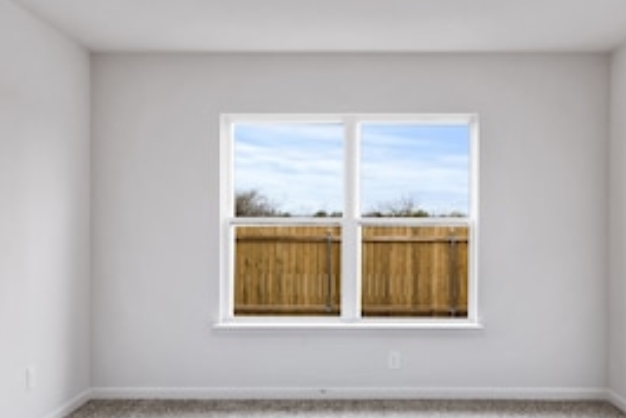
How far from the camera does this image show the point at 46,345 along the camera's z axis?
4.44 metres

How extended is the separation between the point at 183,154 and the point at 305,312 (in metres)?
1.39

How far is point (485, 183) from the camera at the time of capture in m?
5.01

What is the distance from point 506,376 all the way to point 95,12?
3432 mm

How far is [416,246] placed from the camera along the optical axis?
520 centimetres

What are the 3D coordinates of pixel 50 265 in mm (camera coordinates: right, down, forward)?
(-1537, 335, 4492)

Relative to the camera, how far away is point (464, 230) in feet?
16.9

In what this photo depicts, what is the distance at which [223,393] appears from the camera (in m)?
5.07

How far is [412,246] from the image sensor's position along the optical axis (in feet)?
17.0

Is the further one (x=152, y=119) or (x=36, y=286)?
(x=152, y=119)

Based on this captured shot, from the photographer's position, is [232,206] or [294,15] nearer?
[294,15]

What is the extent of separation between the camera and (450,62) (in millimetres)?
5009

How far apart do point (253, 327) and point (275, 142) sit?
4.21ft

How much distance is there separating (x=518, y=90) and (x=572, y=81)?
369 millimetres

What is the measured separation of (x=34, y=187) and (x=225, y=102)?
1412 mm

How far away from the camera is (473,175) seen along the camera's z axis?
5102mm

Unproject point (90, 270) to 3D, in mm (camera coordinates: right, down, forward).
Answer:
(-1494, 417, 5143)

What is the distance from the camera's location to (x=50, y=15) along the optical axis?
166 inches

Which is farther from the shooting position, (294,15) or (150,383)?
(150,383)

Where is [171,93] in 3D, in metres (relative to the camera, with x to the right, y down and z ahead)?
(-0.95, -0.78, 5.10)

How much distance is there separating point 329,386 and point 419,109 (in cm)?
198
